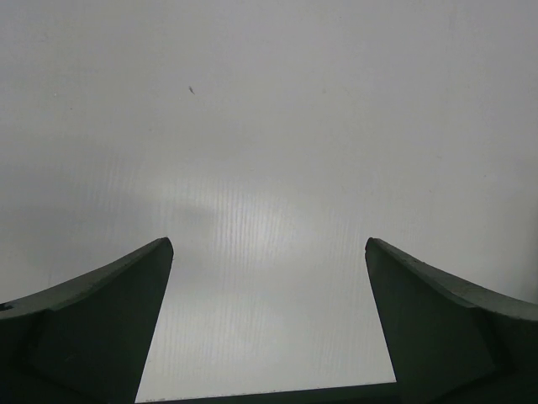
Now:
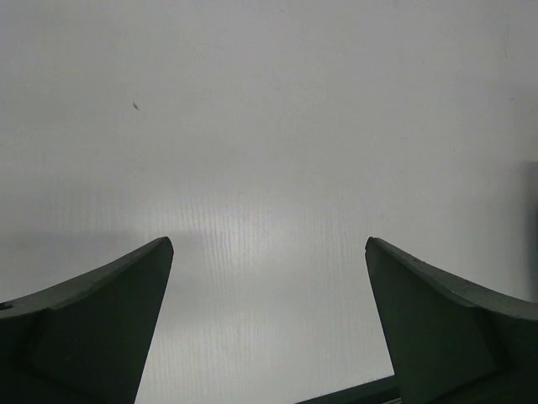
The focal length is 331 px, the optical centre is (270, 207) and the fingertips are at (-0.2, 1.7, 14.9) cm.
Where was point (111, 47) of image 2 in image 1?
[176, 31]
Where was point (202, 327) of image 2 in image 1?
[219, 303]
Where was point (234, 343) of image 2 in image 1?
[246, 324]
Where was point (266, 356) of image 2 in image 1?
[273, 341]
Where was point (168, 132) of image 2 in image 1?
[216, 119]
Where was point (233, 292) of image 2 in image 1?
[252, 277]
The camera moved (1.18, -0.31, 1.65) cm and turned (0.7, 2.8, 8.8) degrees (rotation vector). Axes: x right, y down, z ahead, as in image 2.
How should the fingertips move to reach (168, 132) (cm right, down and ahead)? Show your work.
Same point in image 1: (216, 119)
Lens distortion: small
Corrected for the turn = (216, 119) rotated by (-0.7, -2.8, -8.8) degrees = (187, 133)
Disparity in x = 187 - 168 = 19 px
Pixels from centre = 187 - 270 = -83 px
Depth = (focal length * move right - pixels from centre * move ahead) / disparity = (331 * 1.18 - (-83) * 1.65) / 19 = (390.58 - (-136.95)) / 19 = 527.53 / 19 = 27.8 cm
Right of the camera = (x - centre x) * depth / focal length = (168 - 270) * 27.8 / 331 = -8.6 cm
Down from the camera = (y - centre y) * depth / focal length = (132 - 207) * 27.8 / 331 = -6.3 cm
Offset = (right, down, depth) - fingertips = (-8.6, -6.3, 27.8) - (-0.2, 1.7, 14.9) = (-8.4, -8.0, 12.9) cm
Is that point where the fingertips would close? no
